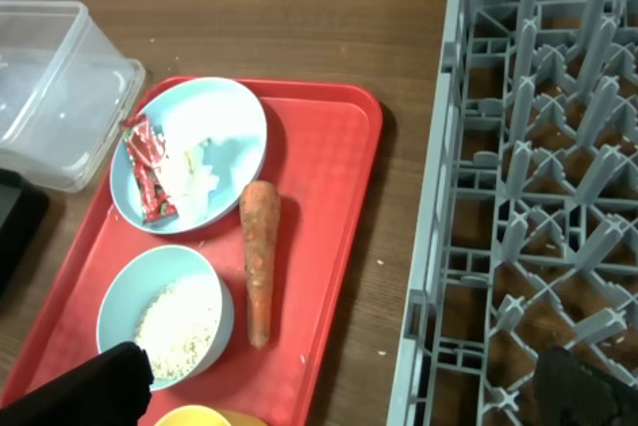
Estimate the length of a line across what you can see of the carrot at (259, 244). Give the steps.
Real span ≈ 14.2 cm
Opposite edges: (259, 181), (259, 346)
Span in the image = 346 − 181 = 165 px
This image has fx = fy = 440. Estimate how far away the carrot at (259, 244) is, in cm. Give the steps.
Depth = focal length × real span ÷ span in the image = 440 × 14.2 ÷ 165 = 37.9 cm
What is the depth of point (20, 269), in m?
0.484
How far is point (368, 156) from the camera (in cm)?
40.5
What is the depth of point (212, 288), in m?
0.392
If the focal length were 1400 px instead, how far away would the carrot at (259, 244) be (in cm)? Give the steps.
Depth = focal length × real span ÷ span in the image = 1400 × 14.2 ÷ 165 = 120.5 cm
